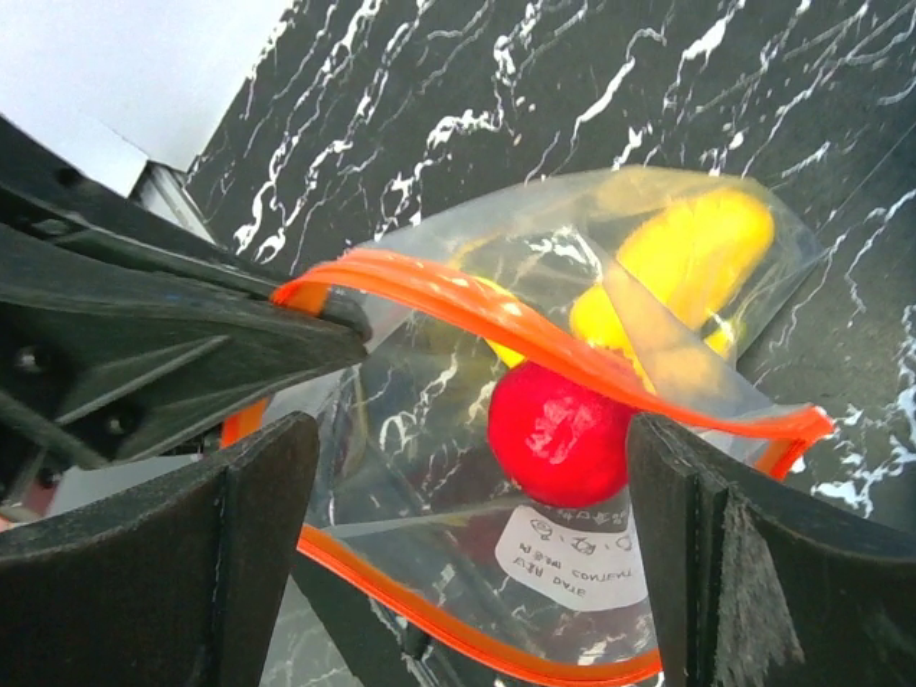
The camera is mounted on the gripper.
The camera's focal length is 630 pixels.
Prompt: how much further forward from the fingertips to the red apple @ x=559, y=432
Response: It's 4.4 cm.

Prompt: Which side of the fingers is the red apple @ x=559, y=432 on, and how far over?
Response: Looks like 3.0 cm right.

